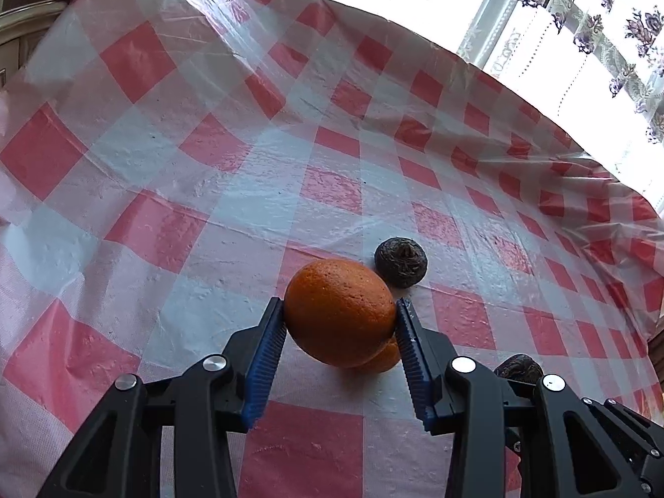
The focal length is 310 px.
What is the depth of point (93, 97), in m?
0.16
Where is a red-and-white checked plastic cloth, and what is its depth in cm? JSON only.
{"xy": [195, 136], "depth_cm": 24.0}
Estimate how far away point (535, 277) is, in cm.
31.1
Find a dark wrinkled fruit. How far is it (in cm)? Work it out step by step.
Position in the image: (400, 260)
Opposite edges: (389, 239), (412, 285)
Apparent size = sqrt((412 - 389)^2 + (285 - 239)^2) = 51 px
Actual size: about 3.6 cm
Distance from the camera = focal length * actual size / apparent size = 310 * 3.6 / 51 = 21.9 cm
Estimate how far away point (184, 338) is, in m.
0.13
